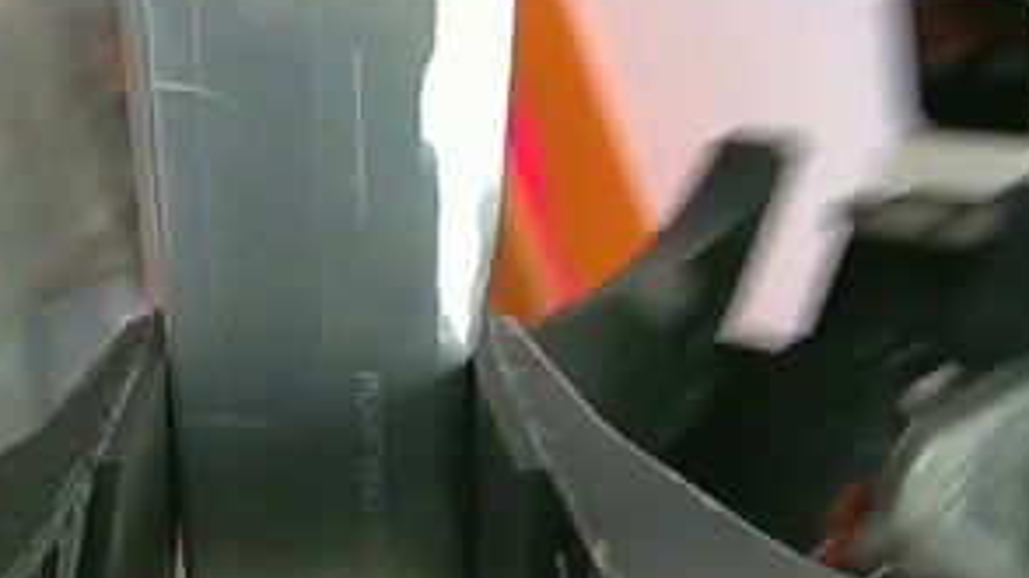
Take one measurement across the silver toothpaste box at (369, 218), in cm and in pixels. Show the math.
Actual size ≈ 3.1 cm
Opposite edges: (145, 218), (495, 218)
Size in the image = 495 - 145 = 350 px
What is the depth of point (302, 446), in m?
0.128
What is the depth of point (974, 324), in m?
0.301
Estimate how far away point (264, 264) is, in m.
0.123
